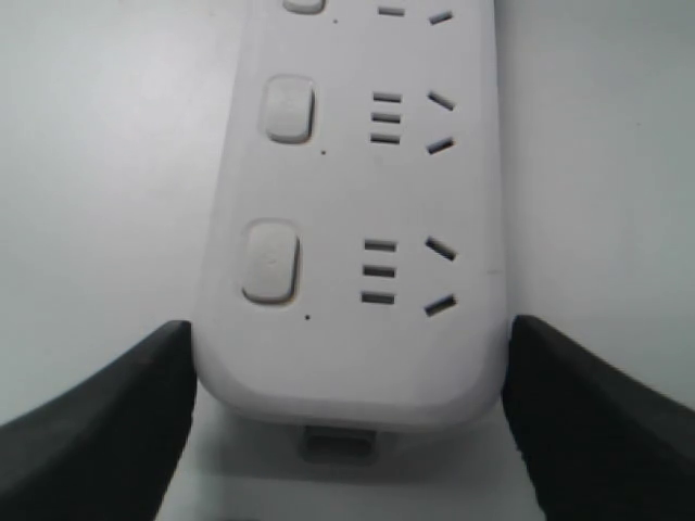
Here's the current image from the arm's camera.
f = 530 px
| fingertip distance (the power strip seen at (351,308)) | 2.2 centimetres |
